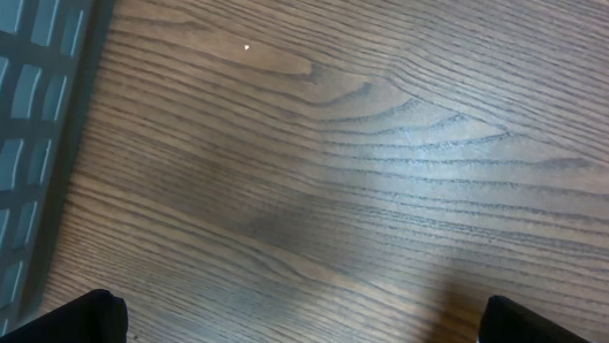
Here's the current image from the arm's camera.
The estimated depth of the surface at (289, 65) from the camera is 0.244 m.
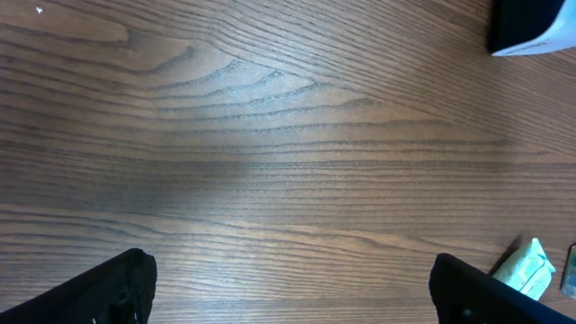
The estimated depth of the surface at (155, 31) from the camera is 0.185 m.
